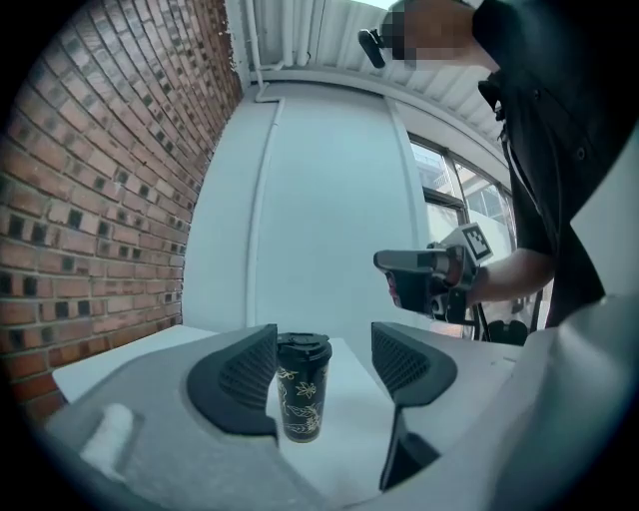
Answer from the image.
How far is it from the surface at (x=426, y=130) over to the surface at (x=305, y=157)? 1587 mm.
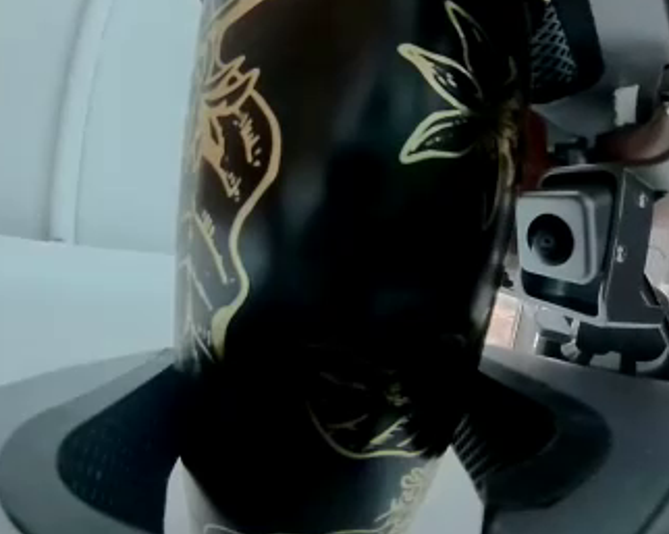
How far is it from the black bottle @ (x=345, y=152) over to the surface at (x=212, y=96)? 37 mm.
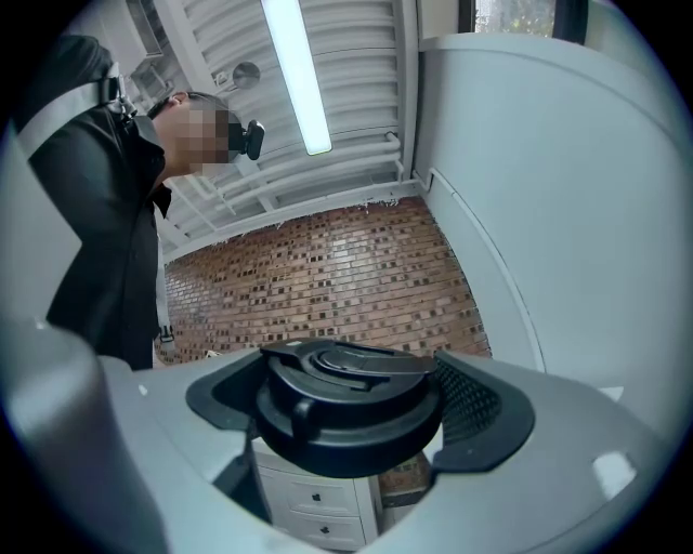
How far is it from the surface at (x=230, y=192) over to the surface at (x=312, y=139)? 1044 mm.
